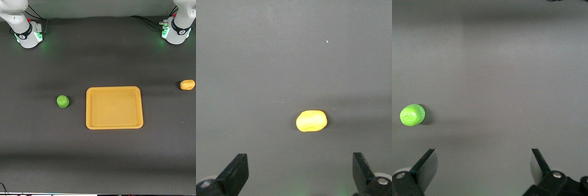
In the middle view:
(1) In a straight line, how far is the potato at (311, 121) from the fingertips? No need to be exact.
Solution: 35 centimeters
